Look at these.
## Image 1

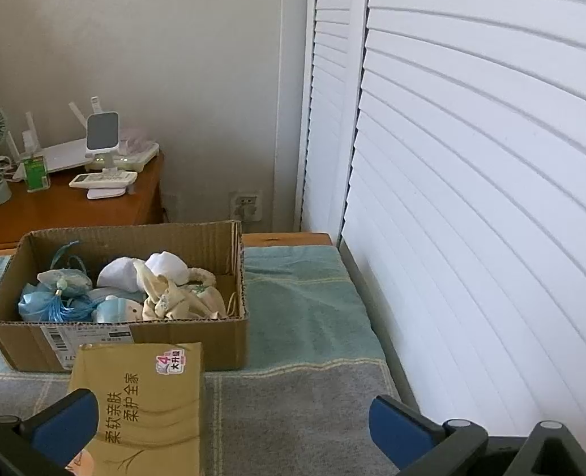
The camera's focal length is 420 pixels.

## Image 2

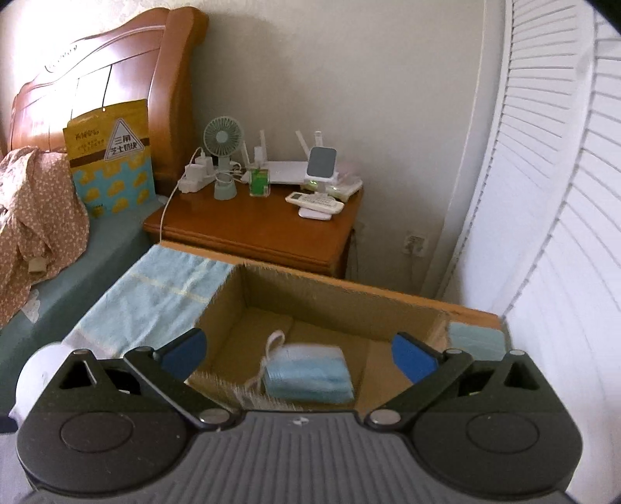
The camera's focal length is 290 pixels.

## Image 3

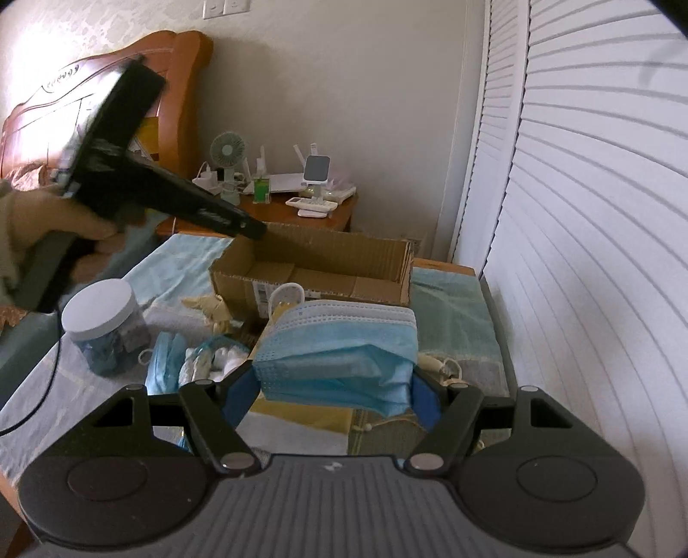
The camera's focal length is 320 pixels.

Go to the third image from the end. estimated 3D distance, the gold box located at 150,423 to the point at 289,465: 10.7 centimetres
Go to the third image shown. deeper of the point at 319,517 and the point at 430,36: The point at 430,36
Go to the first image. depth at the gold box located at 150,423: 23.1 centimetres
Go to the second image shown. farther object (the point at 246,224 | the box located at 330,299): The point at 246,224
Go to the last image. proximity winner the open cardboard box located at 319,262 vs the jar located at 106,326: The jar
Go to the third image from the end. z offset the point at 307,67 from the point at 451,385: 59.7 centimetres
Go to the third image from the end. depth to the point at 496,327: 24.4 centimetres
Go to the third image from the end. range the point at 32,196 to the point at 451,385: 81.8 centimetres
